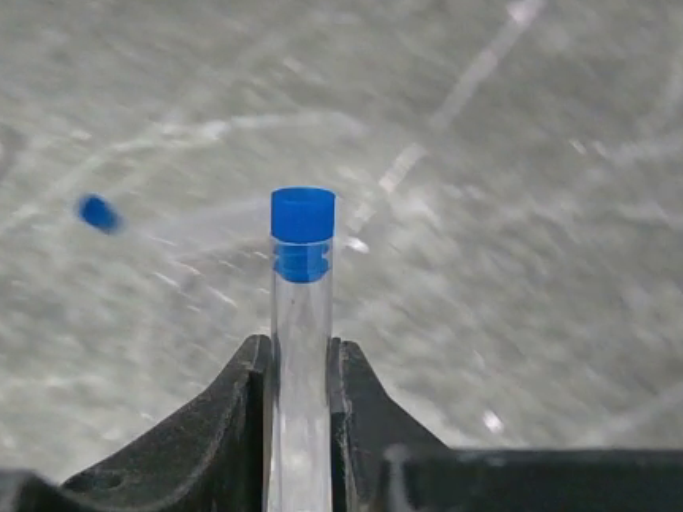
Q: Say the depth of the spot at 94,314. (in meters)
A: Close to 0.385 meters.
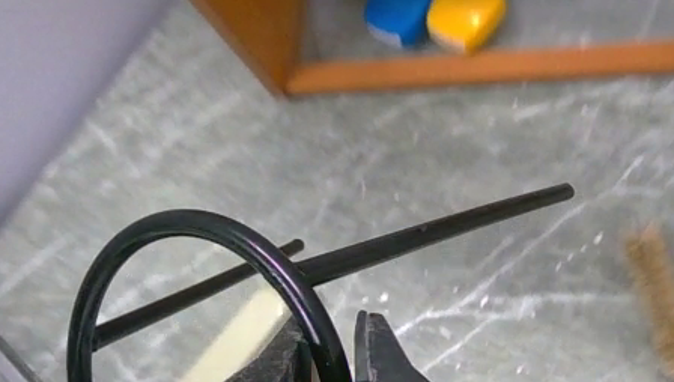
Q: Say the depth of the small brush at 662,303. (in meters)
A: Close to 0.371 meters.
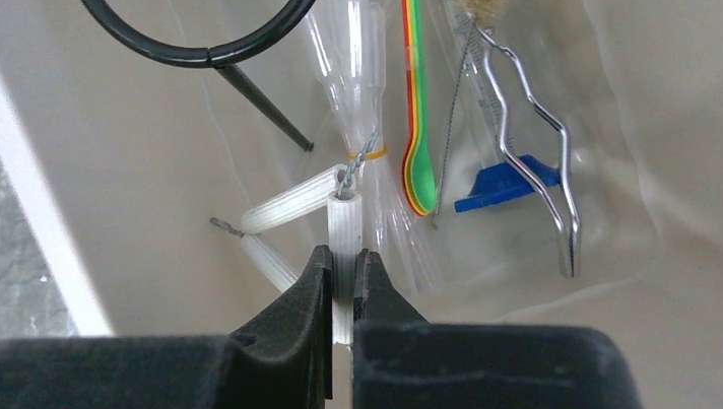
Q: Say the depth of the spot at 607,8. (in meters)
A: Close to 0.201 meters.
